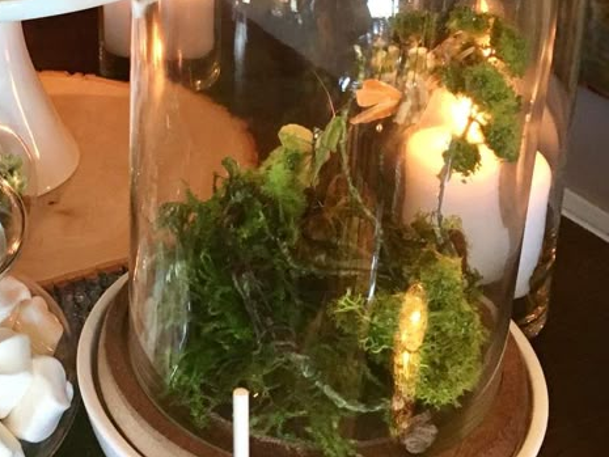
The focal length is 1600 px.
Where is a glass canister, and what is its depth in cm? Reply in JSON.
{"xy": [339, 104], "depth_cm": 71.0}
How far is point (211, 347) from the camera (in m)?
0.645
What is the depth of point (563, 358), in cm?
81.9
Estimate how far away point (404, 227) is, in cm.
69.6
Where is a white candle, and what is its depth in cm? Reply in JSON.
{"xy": [460, 198], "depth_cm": 70.5}
